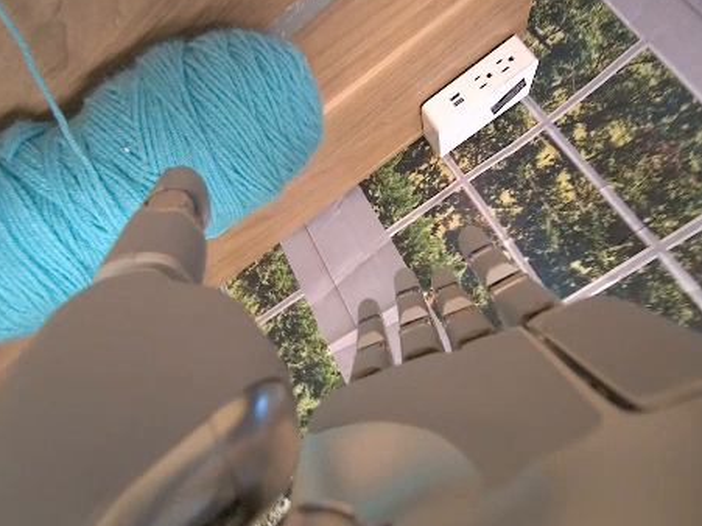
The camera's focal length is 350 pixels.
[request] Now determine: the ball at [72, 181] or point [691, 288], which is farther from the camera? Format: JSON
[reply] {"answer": "point [691, 288]"}
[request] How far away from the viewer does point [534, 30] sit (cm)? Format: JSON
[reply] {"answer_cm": 48.2}
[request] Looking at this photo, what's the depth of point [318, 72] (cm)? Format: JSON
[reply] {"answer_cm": 31.9}
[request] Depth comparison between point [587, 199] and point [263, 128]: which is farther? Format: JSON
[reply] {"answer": "point [587, 199]"}
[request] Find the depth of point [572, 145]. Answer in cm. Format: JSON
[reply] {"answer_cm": 45.1}
